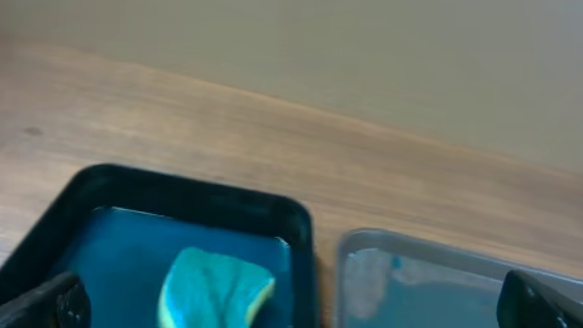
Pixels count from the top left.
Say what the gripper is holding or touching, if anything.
The gripper does not appear to be holding anything.
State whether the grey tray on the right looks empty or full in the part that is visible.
looks empty
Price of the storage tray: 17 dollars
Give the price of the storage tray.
17 dollars
Tell me the distance from the viewpoint to the point at column 213, row 313. Measure in cm.
24.6 cm from the camera.
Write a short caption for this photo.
Two trays on a wooden table, one with a teal item
Which object has the greater depth, pixel column 320, row 128 or pixel column 182, row 158?
Probably pixel column 320, row 128.
How far from the camera would you say the point at column 194, row 193 is, in cm?
Approximately 33.6 cm.
